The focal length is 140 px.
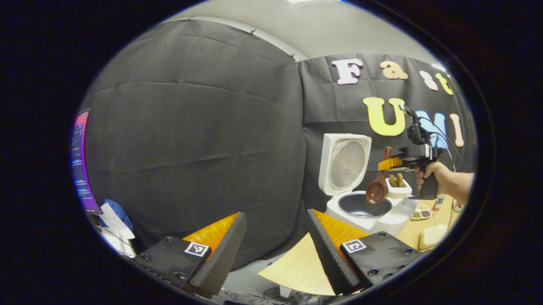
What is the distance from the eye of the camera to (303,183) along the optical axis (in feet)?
3.840

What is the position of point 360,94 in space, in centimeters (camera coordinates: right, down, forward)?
(70.7, -54.2, 82.0)

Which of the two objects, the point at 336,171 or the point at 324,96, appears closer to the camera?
the point at 336,171

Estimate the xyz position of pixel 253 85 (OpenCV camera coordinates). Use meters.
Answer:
(-0.126, -0.503, 0.771)

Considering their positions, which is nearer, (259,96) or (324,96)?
(259,96)

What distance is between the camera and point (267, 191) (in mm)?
892

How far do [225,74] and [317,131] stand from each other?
0.855 meters

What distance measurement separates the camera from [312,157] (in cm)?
111.6

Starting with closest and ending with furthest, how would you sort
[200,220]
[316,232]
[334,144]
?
[316,232] → [334,144] → [200,220]

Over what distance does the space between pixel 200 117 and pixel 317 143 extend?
2.929 ft

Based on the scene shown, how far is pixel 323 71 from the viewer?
100.5 cm

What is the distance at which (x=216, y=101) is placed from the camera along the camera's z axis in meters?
0.605

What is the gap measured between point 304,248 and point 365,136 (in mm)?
521

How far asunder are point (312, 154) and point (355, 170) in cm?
61.3

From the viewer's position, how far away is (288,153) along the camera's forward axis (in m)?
1.034

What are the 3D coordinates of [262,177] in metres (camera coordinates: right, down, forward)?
(-0.065, 0.172, 0.860)

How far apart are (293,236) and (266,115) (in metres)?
1.254

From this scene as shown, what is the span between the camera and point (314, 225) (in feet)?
0.360

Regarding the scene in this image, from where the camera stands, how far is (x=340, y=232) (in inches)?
3.48

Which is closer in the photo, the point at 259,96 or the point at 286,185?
the point at 259,96

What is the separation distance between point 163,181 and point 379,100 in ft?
4.786

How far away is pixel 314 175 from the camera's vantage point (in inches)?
43.57

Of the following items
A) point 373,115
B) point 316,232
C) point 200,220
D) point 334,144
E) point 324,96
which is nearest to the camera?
point 316,232
